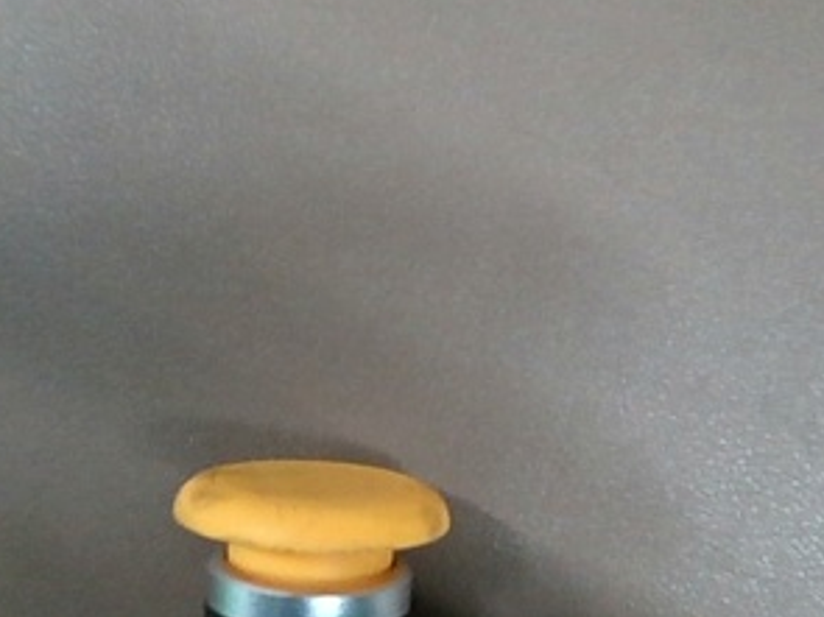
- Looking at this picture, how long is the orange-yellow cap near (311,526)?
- 35 mm
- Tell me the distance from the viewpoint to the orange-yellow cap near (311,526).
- 141 mm
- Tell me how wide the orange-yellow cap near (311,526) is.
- 18 mm
